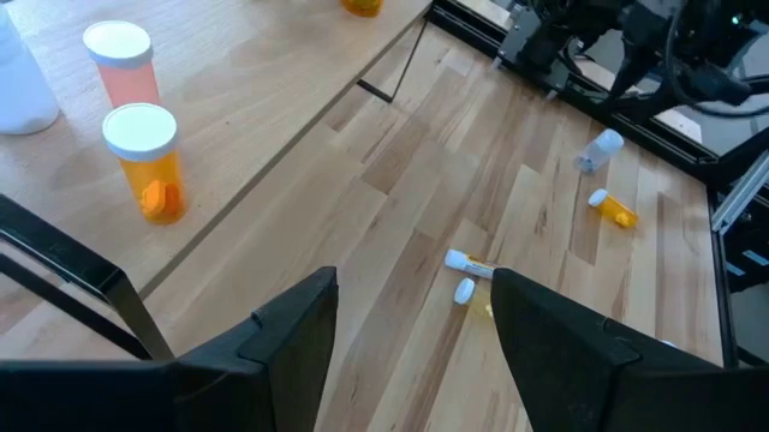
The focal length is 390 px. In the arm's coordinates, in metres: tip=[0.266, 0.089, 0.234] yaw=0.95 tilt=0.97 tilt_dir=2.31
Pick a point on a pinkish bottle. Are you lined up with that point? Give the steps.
Pinkish bottle: at (118, 43)
Going straight down, the gripper lands at: (310, 410)
Offset right in the picture ≈ -0.127 m
Offset up in the picture ≈ 0.119 m
Picture right, in the arm's axes = (cos(yaw), sin(yaw)) = (cos(0.95), sin(0.95)) = (0.582, 0.813)
Picture up, in the arm's axes = (-sin(yaw), cos(yaw)) = (-0.813, 0.582)
Move = offset right × picture right + offset up × picture up = -0.127 × (0.582, 0.813) + 0.119 × (-0.813, 0.582) = (-0.171, -0.034) m
Target = tip + move = (0.266, 0.089) + (-0.171, -0.034) = (0.095, 0.055) m
Length of the move = √((-0.171)² + (-0.034)²) = 0.174 m
Lined up (within 0.02 m)? 0.174 ≥ 0.02, so no
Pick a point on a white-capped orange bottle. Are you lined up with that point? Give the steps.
White-capped orange bottle: at (139, 125)
Going straight down, the gripper lands at: (310, 410)
Offset right in the picture ≈ -0.104 m
Offset up in the picture ≈ 0.073 m
Picture right, in the arm's axes = (cos(yaw), sin(yaw)) = (cos(0.95), sin(0.95)) = (0.582, 0.813)
Picture up, in the arm's axes = (-sin(yaw), cos(yaw)) = (-0.813, 0.582)
Move = offset right × picture right + offset up × picture up = -0.104 × (0.582, 0.813) + 0.073 × (-0.813, 0.582) = (-0.120, -0.042) m
Target = tip + move = (0.266, 0.089) + (-0.120, -0.042) = (0.146, 0.047) m
Length of the move = √((-0.120)² + (-0.042)²) = 0.127 m
Lined up (within 0.02 m)? 0.127 ≥ 0.02, so no
